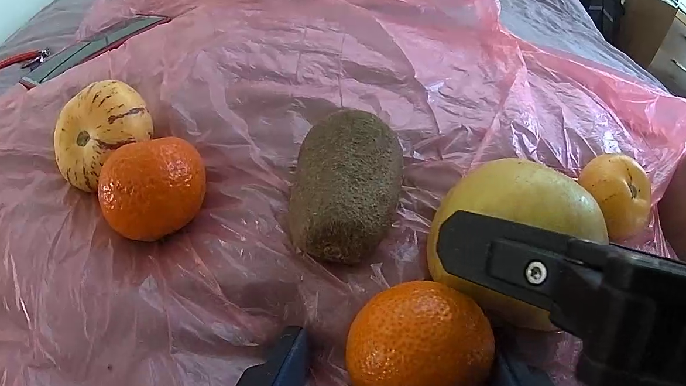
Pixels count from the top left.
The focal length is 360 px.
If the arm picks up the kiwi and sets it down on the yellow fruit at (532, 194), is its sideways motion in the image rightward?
yes

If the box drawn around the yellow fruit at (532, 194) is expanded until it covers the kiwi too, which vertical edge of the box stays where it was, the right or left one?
right

